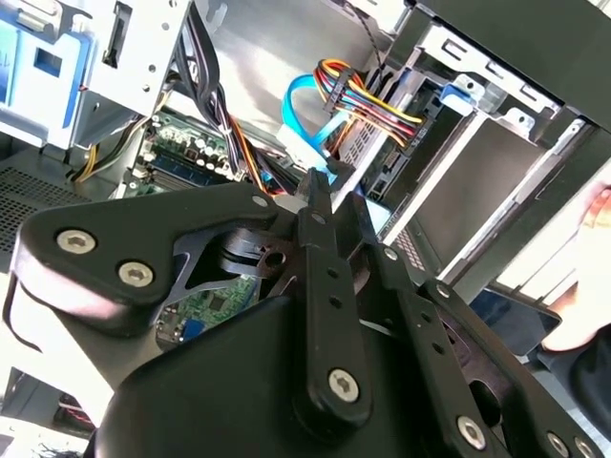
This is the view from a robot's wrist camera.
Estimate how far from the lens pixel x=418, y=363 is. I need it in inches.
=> 3.1 inches
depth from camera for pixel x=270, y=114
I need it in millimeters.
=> 351 millimeters
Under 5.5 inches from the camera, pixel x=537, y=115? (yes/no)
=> No
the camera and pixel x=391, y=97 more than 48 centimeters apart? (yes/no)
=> No
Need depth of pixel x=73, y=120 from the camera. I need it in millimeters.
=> 191 millimeters
